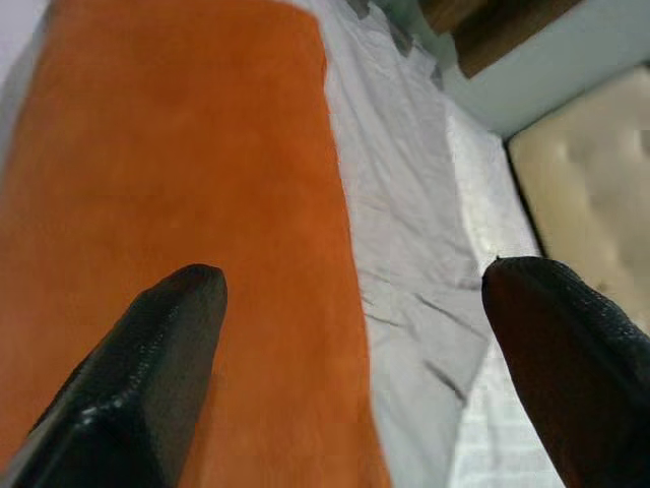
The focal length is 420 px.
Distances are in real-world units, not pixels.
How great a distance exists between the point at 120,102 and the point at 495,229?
2.432 ft

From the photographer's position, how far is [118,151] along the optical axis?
23.0 cm

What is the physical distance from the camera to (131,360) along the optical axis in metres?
0.06

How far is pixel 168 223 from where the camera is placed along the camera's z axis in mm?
210

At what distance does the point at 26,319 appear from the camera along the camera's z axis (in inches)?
7.25

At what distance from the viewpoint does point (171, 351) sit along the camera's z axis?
0.219 ft

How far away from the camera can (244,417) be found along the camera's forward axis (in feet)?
0.58

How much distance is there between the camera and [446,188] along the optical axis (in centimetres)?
75.7

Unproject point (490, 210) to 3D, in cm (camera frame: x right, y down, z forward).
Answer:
(33.1, -6.8, 84.3)

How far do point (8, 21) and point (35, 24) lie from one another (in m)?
0.02

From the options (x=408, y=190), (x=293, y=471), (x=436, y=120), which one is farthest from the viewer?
(x=436, y=120)

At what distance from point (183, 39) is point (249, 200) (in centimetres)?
14.3

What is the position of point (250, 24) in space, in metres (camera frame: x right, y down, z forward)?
(-0.059, -0.164, 0.306)

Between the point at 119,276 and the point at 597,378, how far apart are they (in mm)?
190

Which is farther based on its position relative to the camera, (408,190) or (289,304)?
(408,190)

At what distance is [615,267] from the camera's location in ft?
2.82

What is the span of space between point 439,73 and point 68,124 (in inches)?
33.26

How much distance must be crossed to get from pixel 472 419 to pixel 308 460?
0.33 metres

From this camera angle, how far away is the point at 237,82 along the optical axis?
0.27m

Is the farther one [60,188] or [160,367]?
[60,188]

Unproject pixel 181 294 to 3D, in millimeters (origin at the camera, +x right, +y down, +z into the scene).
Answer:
(-29, 10, 80)

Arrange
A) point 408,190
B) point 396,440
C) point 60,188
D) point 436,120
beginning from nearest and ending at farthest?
point 60,188 → point 396,440 → point 408,190 → point 436,120

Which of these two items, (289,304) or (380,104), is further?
(380,104)
